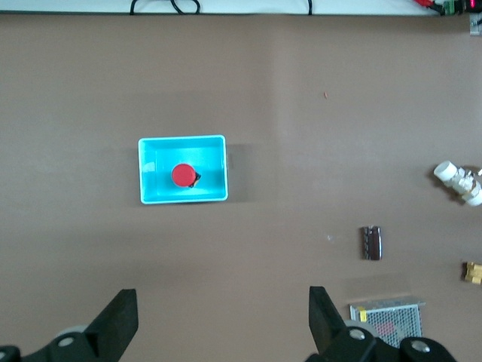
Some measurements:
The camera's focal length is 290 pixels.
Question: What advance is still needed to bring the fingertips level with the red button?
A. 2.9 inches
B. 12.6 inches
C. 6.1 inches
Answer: B.

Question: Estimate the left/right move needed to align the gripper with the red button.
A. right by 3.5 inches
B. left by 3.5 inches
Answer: B.

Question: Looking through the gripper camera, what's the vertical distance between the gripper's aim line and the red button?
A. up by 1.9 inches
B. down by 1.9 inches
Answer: A.

